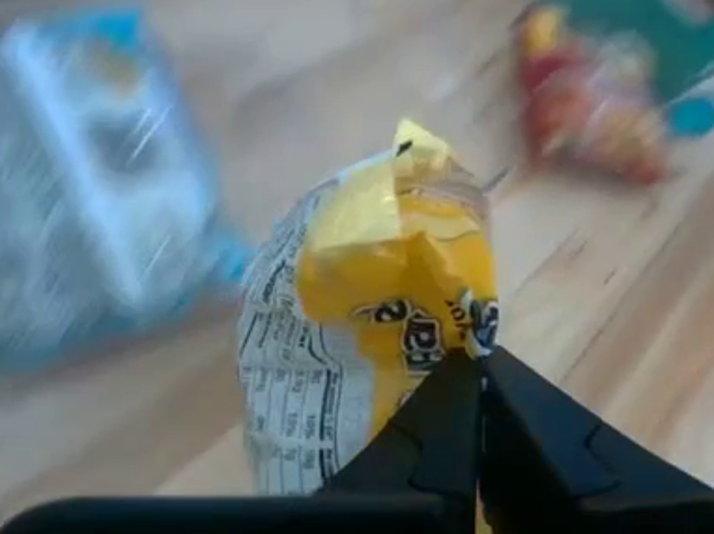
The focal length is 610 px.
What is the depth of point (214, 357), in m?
0.258
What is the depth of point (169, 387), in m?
0.245
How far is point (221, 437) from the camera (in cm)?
24.7
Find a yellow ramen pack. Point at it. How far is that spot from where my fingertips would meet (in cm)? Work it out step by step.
Where the fingertips would meet: pixel (482, 375), depth: about 11.0 cm
Yellow ramen pack: pixel (371, 294), depth: about 11.2 cm
Ahead = object depth - fingertip depth = 11.2 - 11.0 = 0.2 cm
Right of the fingertips: about -2.0 cm
Down from the fingertips: about -1.5 cm
Total distance = sqrt(ahead^2 + right^2 + down^2) = sqrt(0.2^2 + (-2.0)^2 + (-1.5)^2) = 2.5 cm
